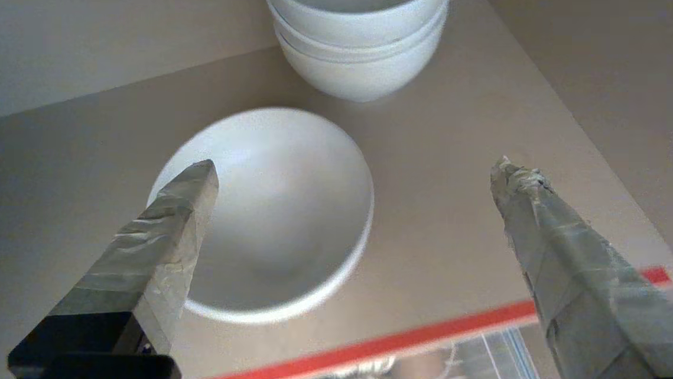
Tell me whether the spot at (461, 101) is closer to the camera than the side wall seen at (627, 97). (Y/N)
N
